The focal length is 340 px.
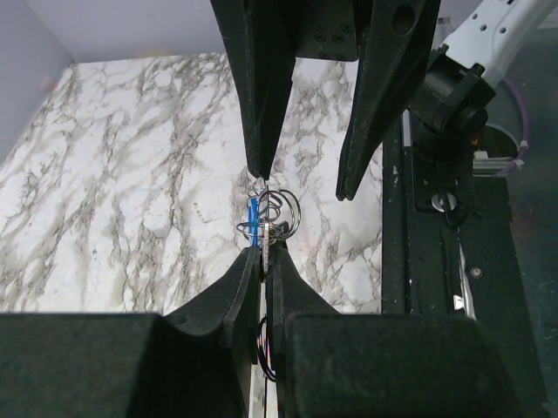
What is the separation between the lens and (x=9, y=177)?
0.634 metres

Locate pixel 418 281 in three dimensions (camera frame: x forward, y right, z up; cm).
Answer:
(40.8, 16.4, -8.2)

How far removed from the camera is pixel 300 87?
60.9cm

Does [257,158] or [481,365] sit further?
[257,158]

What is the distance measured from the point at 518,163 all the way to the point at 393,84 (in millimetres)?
413

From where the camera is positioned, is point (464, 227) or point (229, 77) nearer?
point (464, 227)

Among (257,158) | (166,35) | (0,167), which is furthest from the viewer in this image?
(166,35)

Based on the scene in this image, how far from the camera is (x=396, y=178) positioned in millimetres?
489

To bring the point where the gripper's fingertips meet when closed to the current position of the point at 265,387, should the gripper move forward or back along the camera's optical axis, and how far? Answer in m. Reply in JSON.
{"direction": "forward", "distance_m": 0.204}

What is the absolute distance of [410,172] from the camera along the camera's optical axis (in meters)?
0.484

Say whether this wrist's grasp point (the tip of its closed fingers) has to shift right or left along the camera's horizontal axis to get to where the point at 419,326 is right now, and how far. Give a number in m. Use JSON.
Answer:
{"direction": "right", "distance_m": 0.020}

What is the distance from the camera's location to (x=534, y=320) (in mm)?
363

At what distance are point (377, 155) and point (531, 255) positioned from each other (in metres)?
0.231

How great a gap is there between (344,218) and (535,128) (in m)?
0.303

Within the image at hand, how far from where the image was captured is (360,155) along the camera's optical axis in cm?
15.0

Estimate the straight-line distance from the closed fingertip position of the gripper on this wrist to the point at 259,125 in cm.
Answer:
6.4

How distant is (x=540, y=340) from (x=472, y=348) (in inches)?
16.72

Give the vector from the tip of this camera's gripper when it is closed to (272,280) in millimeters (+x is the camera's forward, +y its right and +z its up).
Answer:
(-43, 4, -2)

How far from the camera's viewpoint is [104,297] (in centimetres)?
47.1

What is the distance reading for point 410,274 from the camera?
41.4 centimetres

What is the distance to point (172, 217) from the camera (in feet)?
1.700

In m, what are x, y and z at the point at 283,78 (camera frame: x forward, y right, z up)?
(0.183, 0.001, 0.072)

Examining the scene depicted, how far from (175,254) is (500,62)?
1.484 feet

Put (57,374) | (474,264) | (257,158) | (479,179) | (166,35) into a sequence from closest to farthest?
(57,374), (257,158), (474,264), (479,179), (166,35)

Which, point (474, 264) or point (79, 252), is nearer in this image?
point (474, 264)

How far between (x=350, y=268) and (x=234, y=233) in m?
0.167

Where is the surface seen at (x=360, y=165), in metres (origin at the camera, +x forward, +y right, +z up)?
(0.155, 0.036, 0.022)
